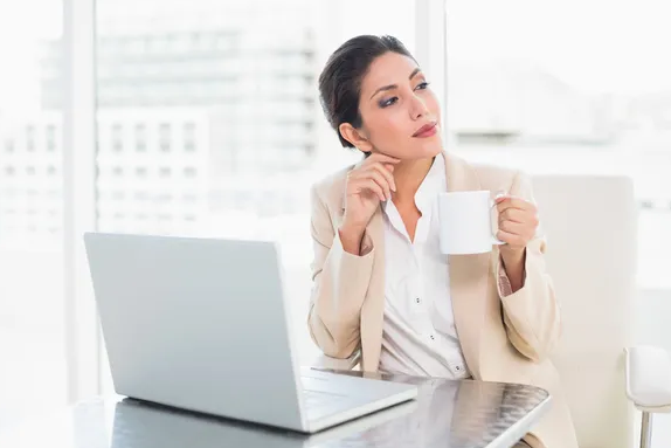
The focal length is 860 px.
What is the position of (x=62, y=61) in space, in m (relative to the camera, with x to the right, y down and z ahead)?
(-0.99, -0.59, 3.11)

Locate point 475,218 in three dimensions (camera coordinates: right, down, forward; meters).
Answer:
(0.22, -0.01, 1.38)

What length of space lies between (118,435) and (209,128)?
2.21 meters

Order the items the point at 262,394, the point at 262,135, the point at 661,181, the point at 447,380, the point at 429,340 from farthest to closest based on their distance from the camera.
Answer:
the point at 262,135, the point at 661,181, the point at 429,340, the point at 447,380, the point at 262,394

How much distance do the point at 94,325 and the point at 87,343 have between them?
0.07m

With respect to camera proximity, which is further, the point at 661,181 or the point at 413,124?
the point at 661,181

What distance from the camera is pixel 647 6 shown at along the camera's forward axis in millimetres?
2406

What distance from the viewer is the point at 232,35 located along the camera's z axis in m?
3.07

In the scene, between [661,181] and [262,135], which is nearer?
[661,181]

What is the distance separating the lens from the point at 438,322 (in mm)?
1666

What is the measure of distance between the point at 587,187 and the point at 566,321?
276 mm

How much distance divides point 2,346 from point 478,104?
222 cm

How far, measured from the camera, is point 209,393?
1.08m

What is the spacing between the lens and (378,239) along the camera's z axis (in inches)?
67.2

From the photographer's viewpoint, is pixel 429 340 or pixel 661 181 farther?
pixel 661 181

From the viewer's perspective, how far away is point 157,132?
3.26 meters

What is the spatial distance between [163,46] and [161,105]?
22cm

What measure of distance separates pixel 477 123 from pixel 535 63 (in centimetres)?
25

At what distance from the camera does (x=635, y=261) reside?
1.76 m

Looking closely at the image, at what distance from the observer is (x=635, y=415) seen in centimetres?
174

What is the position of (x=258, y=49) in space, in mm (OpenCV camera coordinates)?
(-269, -613, 3028)

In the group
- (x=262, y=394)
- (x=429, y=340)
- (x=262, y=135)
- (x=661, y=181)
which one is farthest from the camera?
(x=262, y=135)

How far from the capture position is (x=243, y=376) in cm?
102
